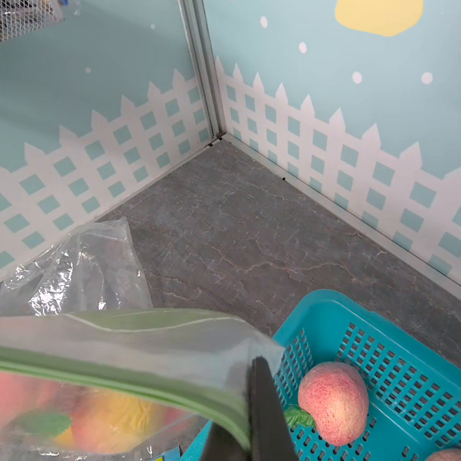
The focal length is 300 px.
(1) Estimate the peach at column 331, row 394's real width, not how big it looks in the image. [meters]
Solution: Approximately 0.063 m
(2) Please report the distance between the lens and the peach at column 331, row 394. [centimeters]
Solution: Approximately 30.4 cm
